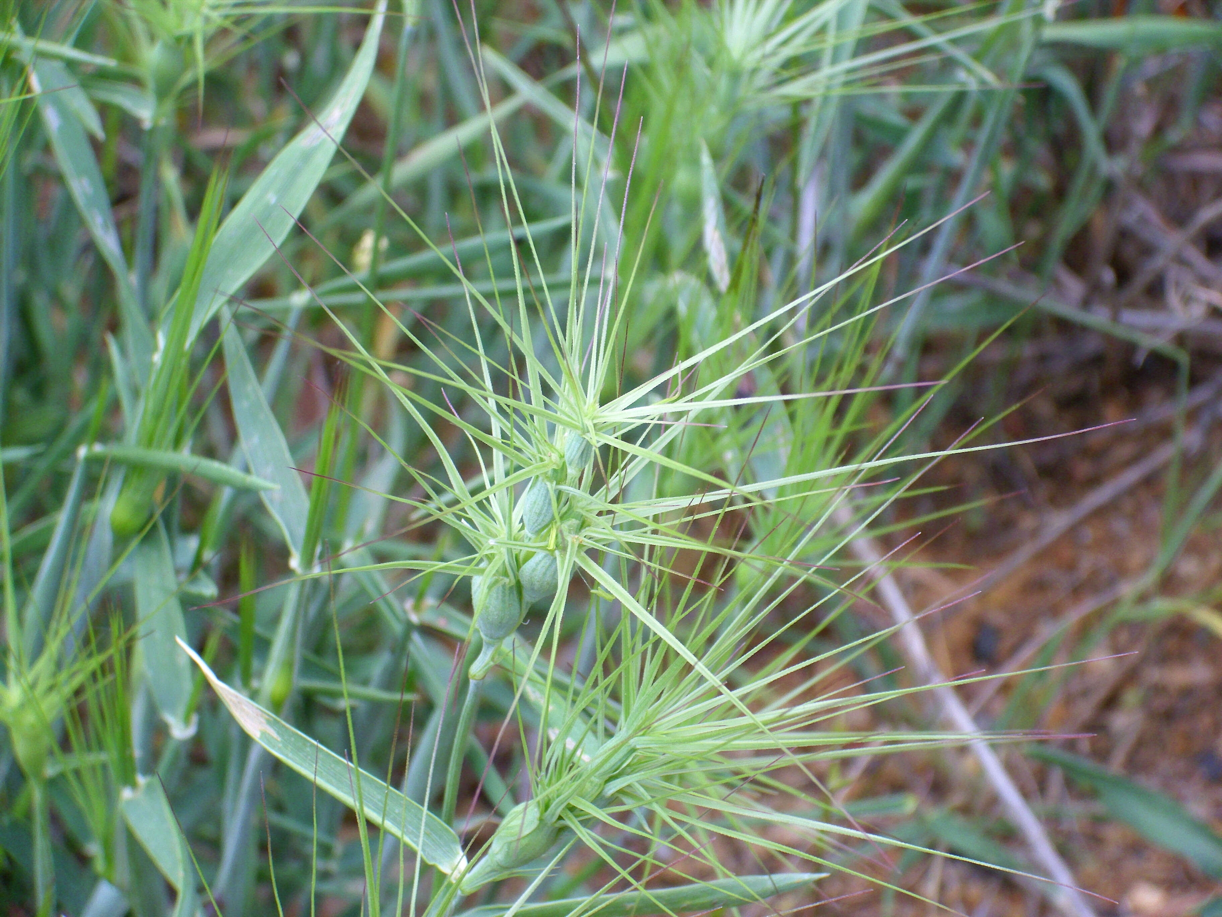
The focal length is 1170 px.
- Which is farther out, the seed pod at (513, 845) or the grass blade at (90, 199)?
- the grass blade
